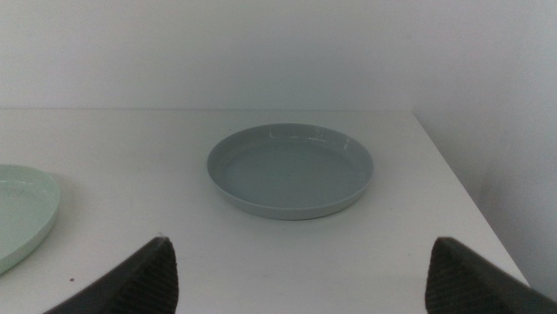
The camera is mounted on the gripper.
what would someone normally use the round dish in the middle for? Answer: It's normally used for holding or serving food.
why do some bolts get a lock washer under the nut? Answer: It helps keep the nut from working loose under vibration.
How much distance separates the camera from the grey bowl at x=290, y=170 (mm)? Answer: 482 mm
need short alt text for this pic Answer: Gripper view of two shallow round dishes
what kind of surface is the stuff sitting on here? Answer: It's a plain, flat white surface, like a tabletop.
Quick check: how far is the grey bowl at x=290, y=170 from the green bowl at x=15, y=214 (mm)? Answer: 280 mm
